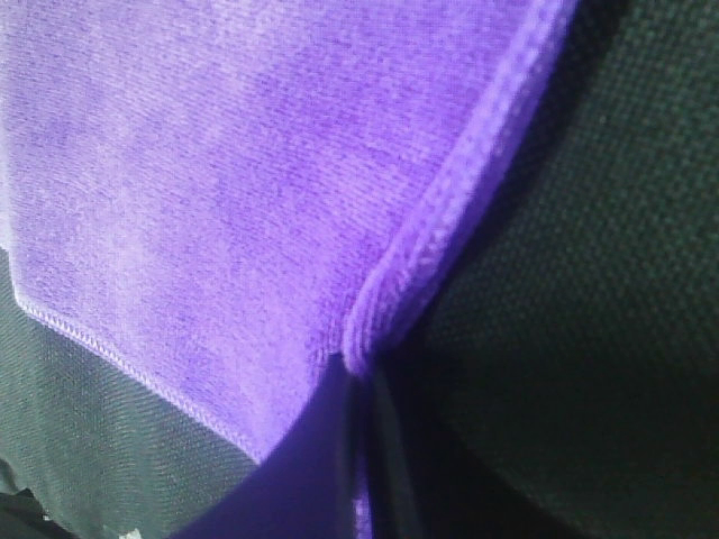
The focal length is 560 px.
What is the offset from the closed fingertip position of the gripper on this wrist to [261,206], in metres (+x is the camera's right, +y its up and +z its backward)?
(-0.022, 0.041, -0.004)

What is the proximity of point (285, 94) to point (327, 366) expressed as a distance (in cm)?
5.5

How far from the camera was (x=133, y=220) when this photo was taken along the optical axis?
15.4 centimetres

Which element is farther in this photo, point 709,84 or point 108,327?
point 108,327

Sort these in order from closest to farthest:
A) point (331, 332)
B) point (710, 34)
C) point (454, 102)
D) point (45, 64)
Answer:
point (710, 34)
point (454, 102)
point (331, 332)
point (45, 64)

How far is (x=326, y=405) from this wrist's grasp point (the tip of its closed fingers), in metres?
0.03

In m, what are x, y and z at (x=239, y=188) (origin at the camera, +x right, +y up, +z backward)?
(-0.027, 0.014, -0.127)

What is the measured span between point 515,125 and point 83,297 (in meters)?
0.15

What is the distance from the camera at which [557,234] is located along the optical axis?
88 millimetres

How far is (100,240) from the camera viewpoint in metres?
0.17

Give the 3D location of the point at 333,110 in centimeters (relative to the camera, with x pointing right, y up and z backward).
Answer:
(-0.5, 2.7, -10.8)

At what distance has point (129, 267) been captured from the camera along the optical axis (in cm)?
16.2

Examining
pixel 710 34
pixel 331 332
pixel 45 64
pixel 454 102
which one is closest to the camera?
pixel 710 34

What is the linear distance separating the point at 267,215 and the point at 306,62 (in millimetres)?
34

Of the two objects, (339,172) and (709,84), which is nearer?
(709,84)

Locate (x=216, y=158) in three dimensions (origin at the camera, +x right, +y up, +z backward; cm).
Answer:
(-3.3, 2.1, -12.9)

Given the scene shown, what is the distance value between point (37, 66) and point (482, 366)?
0.14 m

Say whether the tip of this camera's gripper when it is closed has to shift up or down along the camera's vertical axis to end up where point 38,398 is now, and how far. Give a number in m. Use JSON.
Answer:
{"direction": "down", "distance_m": 0.028}

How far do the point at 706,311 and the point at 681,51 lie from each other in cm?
3.5

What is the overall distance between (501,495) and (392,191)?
55 millimetres

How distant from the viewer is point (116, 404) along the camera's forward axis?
19.2 cm

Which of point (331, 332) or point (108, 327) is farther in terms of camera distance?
point (108, 327)

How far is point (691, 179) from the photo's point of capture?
0.08 metres

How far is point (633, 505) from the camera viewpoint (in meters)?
0.09

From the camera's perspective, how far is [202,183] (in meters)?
0.13

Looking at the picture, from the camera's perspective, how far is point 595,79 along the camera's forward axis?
0.08m

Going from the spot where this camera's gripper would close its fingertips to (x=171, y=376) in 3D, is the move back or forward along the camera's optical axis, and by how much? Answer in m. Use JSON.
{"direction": "forward", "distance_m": 0.042}
